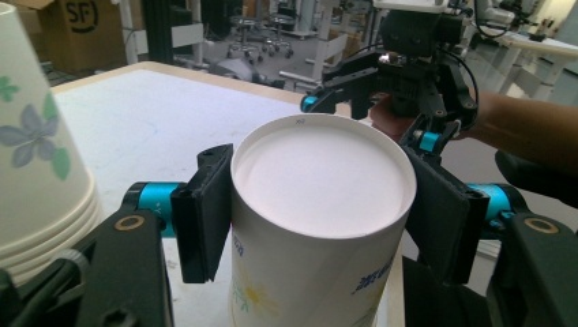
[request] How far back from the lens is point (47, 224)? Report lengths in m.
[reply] Approximately 0.122 m
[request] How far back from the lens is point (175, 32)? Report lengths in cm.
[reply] Approximately 228.1 cm
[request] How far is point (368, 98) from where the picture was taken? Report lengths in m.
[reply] Approximately 0.270 m
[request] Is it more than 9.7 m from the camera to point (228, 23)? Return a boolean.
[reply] False
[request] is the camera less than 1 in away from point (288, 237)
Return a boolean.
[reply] False
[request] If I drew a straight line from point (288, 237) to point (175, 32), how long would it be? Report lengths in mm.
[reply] Approximately 2589 mm
